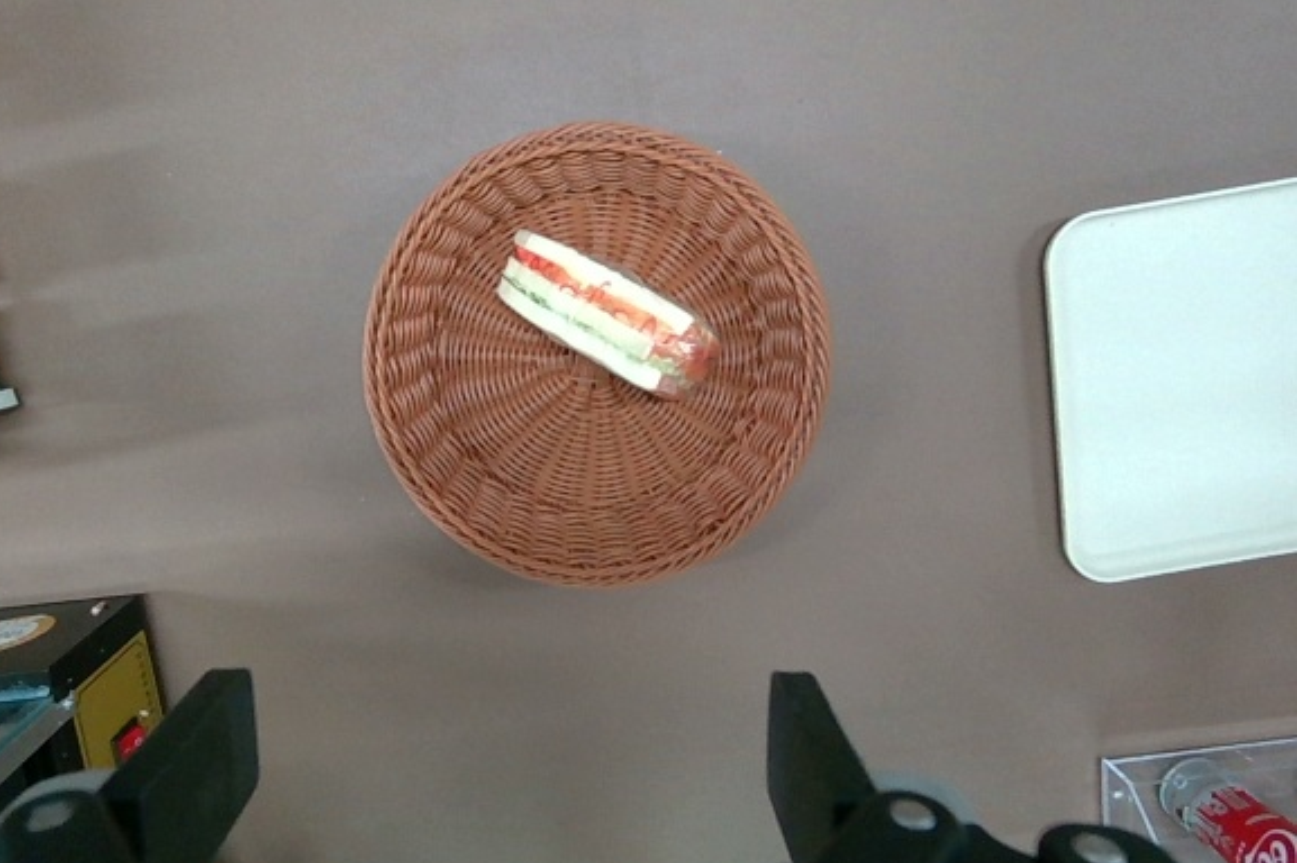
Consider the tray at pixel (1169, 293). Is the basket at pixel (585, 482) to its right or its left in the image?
Left.

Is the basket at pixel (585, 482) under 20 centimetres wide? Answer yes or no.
No.

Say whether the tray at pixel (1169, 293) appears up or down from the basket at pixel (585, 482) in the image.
Up.

